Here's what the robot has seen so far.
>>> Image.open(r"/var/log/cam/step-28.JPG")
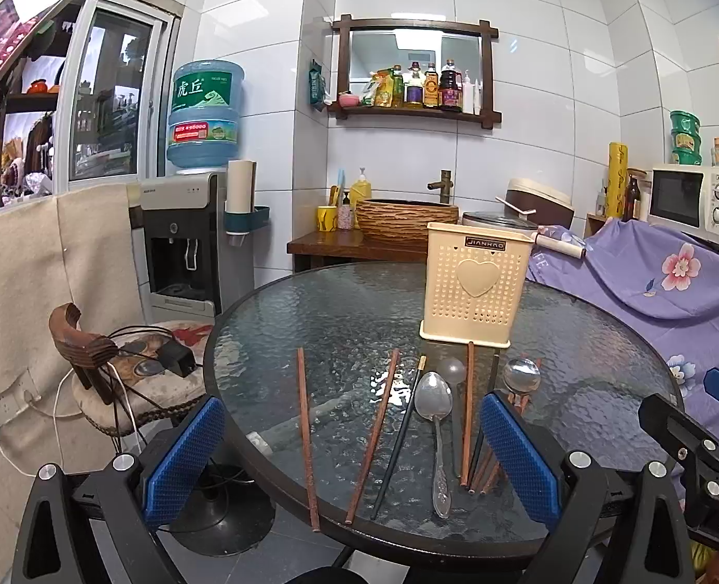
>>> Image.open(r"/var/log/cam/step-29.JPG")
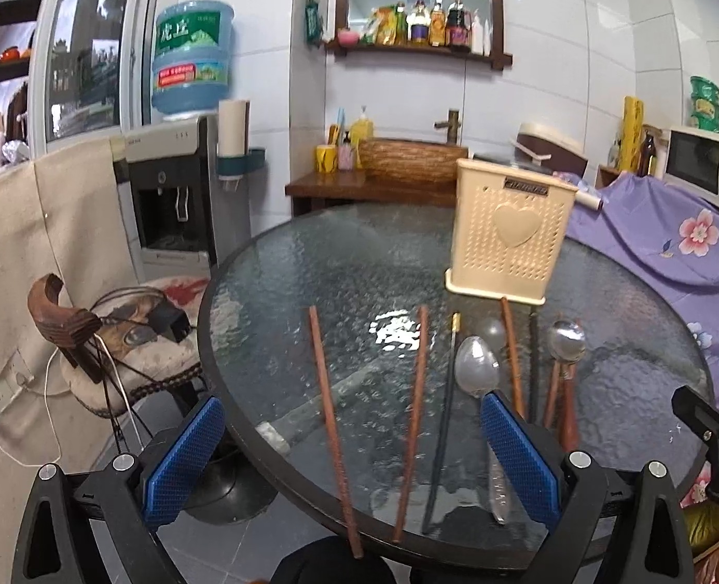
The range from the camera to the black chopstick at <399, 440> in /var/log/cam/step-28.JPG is 0.256 m.
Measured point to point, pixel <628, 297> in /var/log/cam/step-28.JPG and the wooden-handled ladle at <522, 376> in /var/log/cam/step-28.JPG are 0.751 m apart.
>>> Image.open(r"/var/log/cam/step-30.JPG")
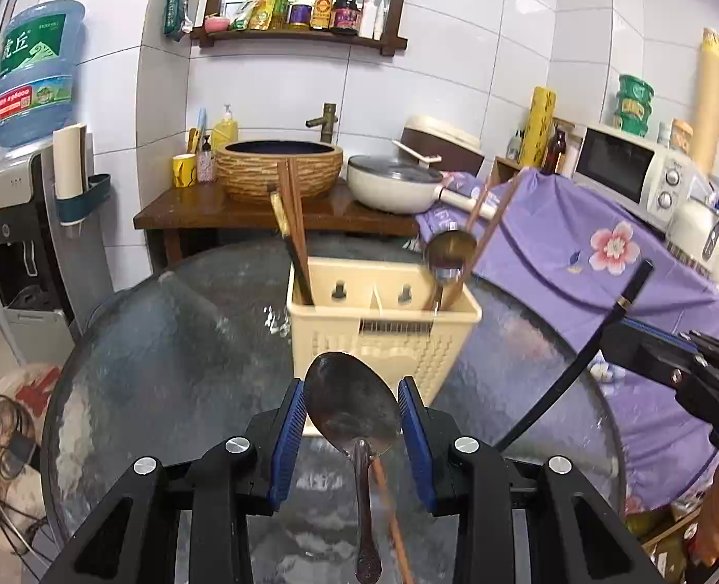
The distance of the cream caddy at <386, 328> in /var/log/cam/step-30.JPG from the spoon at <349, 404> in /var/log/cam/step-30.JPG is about 0.107 m.
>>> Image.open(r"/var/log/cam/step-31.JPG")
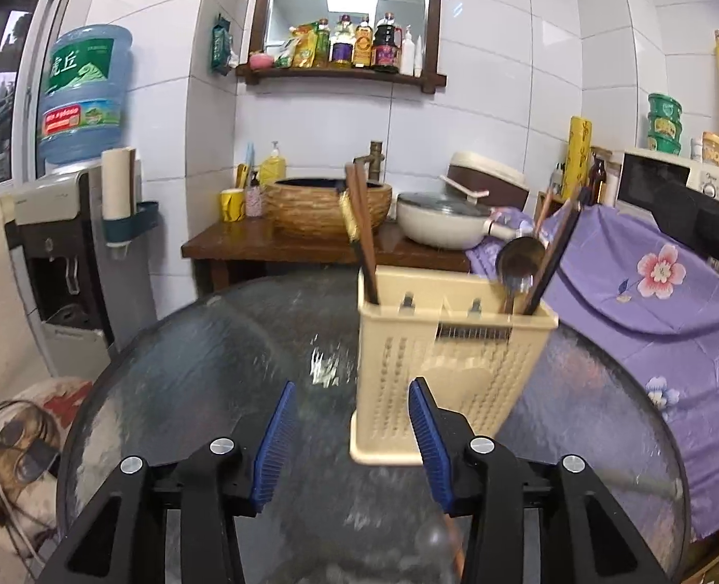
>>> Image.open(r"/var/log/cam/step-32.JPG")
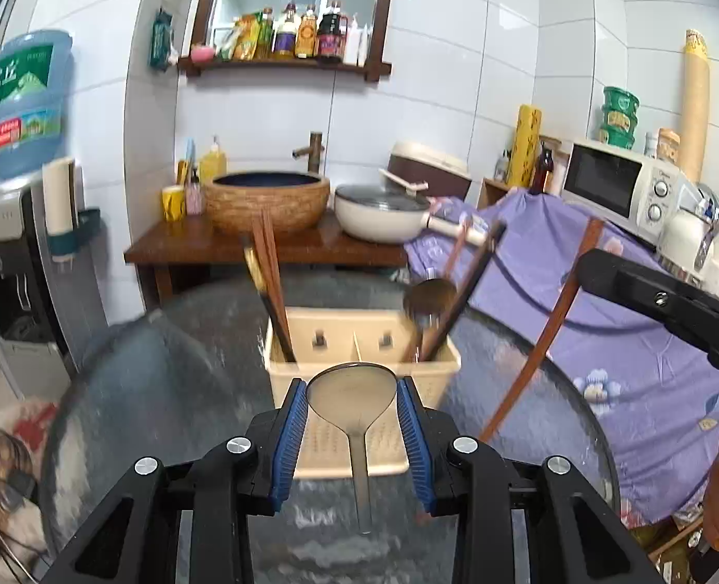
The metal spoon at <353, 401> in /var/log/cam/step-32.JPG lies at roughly 0.125 m from the camera.
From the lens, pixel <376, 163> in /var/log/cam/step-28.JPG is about 1.379 m away.
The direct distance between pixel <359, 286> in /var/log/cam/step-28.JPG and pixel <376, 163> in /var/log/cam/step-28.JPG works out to 0.932 m.
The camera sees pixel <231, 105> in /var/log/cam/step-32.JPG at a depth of 0.956 m.
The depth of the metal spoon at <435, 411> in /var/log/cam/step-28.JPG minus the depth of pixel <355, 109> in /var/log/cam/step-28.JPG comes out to -0.952 m.
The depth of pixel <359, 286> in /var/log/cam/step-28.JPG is 0.653 m.
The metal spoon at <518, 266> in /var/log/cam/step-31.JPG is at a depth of 0.228 m.
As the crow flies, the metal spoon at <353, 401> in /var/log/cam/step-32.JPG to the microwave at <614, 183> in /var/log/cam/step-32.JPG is 1.072 m.
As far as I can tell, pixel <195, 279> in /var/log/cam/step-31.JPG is 0.884 m from the camera.
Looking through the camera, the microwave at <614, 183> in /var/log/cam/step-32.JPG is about 0.718 m away.
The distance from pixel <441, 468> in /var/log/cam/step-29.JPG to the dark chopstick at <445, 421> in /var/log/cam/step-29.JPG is 0.041 m.
